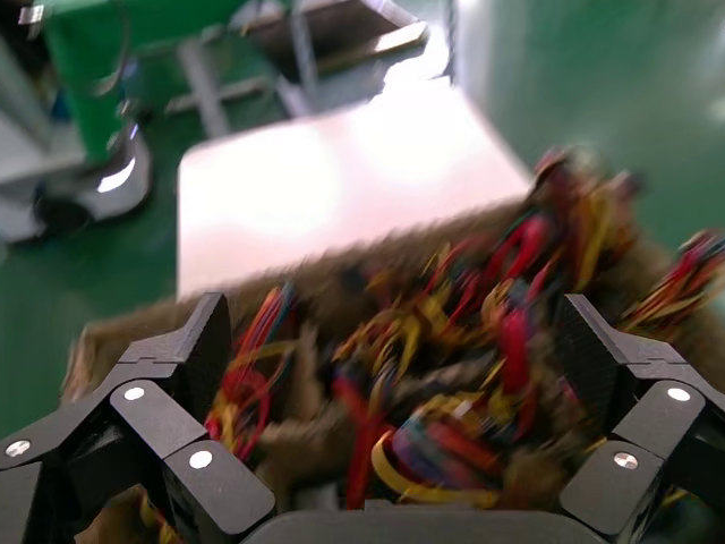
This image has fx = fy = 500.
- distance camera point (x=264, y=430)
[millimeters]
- Maybe 318 millimeters.
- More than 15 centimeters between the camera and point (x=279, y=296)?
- Yes
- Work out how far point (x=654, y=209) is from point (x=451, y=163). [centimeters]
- That's roughly 94.9 centimeters.
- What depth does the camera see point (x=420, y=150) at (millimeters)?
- Maybe 876 millimeters.
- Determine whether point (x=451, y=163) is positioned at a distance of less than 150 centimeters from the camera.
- Yes
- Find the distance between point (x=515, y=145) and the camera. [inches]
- That's 67.9 inches.
